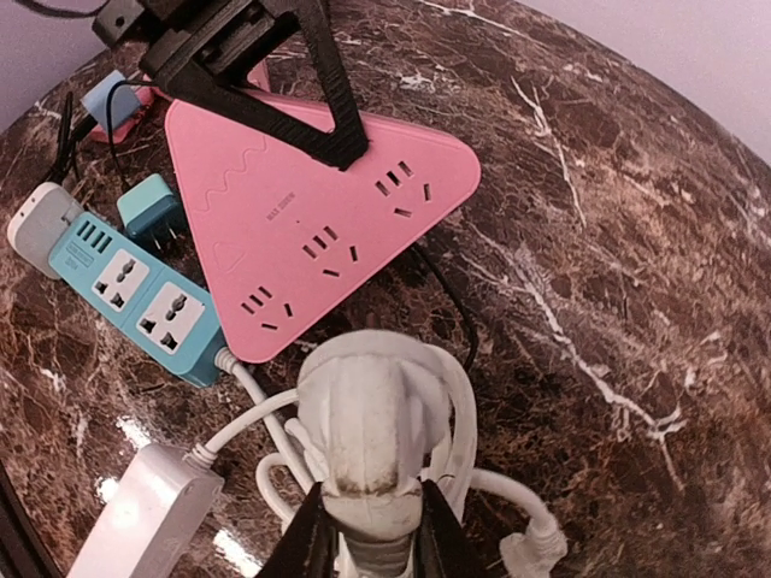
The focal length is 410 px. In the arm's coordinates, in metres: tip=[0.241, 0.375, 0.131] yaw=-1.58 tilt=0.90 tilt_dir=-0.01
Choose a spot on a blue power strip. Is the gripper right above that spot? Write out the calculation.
Blue power strip: pixel (148, 300)
Spot straight below the gripper: (375, 499)
Gap right in the picture ≈ -0.132 m
Gap up in the picture ≈ 0.095 m
Picture right, in the arm's axes = (cos(yaw), sin(yaw)) = (cos(-1.58), sin(-1.58)) = (-0.009, -1.000)
Picture up, in the arm's axes = (-sin(yaw), cos(yaw)) = (1.000, -0.009)
Move = gap right * picture right + gap up * picture up = -0.132 * (-0.009, -1.000) + 0.095 * (1.000, -0.009) = (0.096, 0.131) m
New position = tip + move = (0.241, 0.375) + (0.096, 0.131) = (0.337, 0.506) m
Distance to move = sqrt(0.096^2 + 0.131^2) = 0.162 m
Lined up (within 0.02 m)? 0.162 >= 0.02, so no
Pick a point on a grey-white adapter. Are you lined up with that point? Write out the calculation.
Grey-white adapter: pixel (146, 526)
Spot straight below the gripper: (375, 499)
Gap right in the picture ≈ -0.107 m
Gap up in the picture ≈ -0.027 m
Picture right, in the arm's axes = (cos(yaw), sin(yaw)) = (cos(-1.58), sin(-1.58)) = (-0.009, -1.000)
Picture up, in the arm's axes = (-sin(yaw), cos(yaw)) = (1.000, -0.009)
Move = gap right * picture right + gap up * picture up = -0.107 * (-0.009, -1.000) + (-0.027) * (1.000, -0.009) = (-0.026, 0.107) m
New position = tip + move = (0.241, 0.375) + (-0.026, 0.107) = (0.215, 0.482) m
Distance to move = sqrt((-0.026)^2 + 0.107^2) = 0.110 m
Lined up (within 0.02 m)? 0.110 >= 0.02, so no
